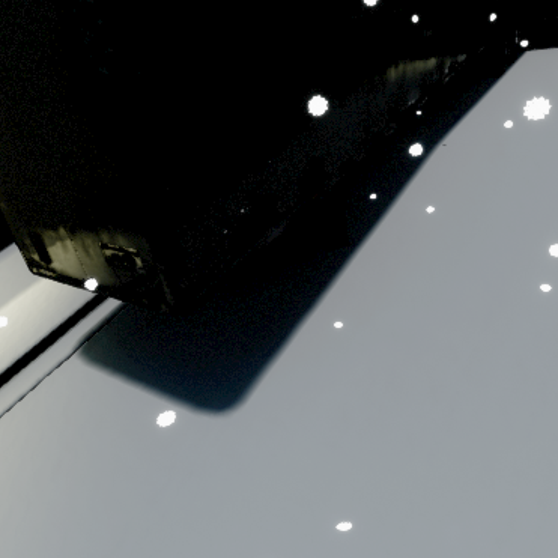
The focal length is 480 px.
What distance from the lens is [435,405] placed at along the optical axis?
15.6 ft

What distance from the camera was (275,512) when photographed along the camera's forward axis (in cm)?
413

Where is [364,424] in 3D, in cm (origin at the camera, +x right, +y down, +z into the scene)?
(81, 143, 473)

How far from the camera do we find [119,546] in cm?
408

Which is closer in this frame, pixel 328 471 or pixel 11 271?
pixel 328 471

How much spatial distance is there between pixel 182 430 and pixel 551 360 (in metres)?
3.79

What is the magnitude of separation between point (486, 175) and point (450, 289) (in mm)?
3060

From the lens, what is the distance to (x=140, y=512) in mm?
4329

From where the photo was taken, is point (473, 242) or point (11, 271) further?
point (11, 271)

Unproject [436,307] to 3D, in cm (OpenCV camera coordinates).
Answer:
(183, 36, 590)

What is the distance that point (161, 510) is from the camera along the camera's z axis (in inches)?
169

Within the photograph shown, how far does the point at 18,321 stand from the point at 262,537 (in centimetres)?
497

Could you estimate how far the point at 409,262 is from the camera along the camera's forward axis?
22.0ft

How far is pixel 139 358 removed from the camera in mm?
6078

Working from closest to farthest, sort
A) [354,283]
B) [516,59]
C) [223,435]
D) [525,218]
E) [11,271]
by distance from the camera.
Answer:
1. [223,435]
2. [354,283]
3. [525,218]
4. [11,271]
5. [516,59]

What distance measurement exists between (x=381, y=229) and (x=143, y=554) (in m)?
5.43

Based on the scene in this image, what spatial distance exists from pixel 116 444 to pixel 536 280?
5.17 m

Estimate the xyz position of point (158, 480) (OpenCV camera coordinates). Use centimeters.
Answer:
(-120, 199, 456)

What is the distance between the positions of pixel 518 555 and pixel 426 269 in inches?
142

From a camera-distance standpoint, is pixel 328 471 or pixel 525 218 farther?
pixel 525 218

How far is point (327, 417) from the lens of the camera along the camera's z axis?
4.86 metres

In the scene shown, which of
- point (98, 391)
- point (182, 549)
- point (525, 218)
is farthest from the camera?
point (525, 218)

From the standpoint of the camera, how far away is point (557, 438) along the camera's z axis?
431 centimetres
